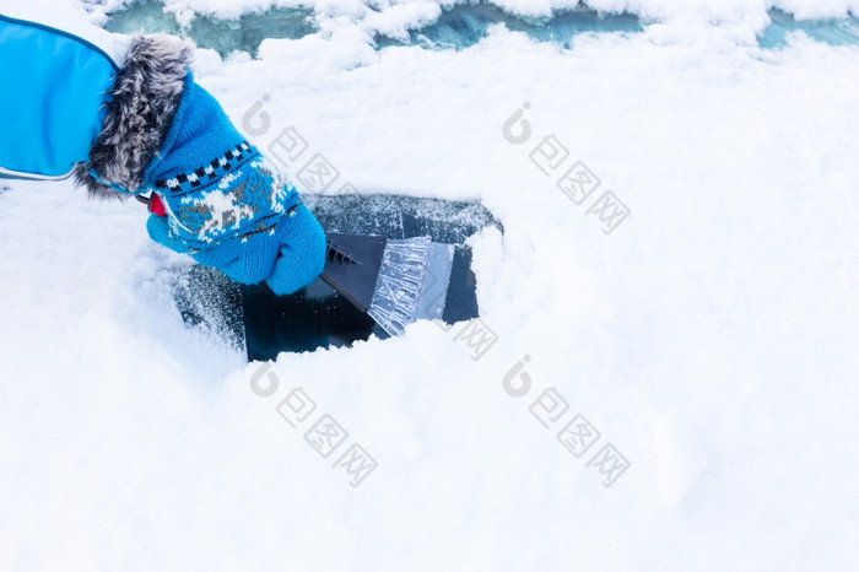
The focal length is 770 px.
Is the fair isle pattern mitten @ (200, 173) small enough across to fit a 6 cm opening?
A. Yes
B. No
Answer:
B
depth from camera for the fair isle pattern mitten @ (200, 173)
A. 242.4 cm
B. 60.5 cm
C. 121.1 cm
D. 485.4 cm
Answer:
B
